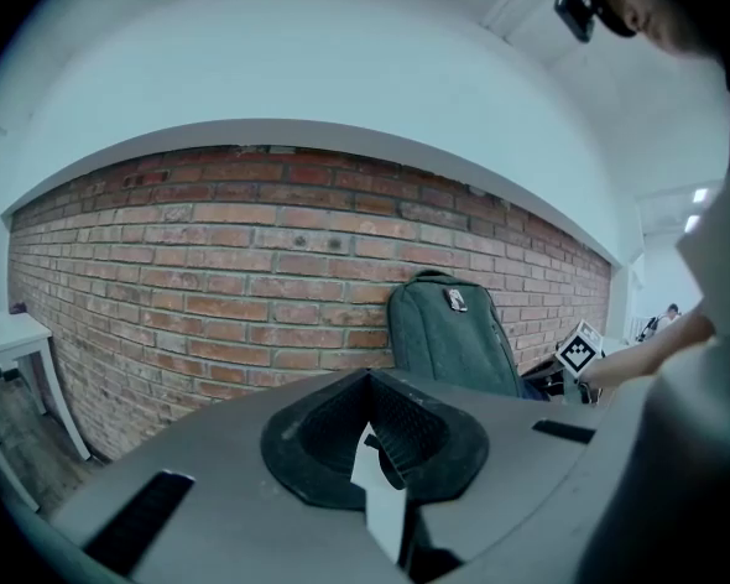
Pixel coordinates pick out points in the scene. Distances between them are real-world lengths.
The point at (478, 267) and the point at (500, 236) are sixteen centimetres apart.
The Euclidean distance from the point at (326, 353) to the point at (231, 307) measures twenty-six centimetres.
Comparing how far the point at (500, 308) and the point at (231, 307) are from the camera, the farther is the point at (500, 308).
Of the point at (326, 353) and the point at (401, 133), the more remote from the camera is the point at (326, 353).
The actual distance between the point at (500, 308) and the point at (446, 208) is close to forty centimetres.
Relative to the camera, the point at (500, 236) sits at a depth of fifty-five centimetres.
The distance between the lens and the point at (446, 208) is fifty centimetres.
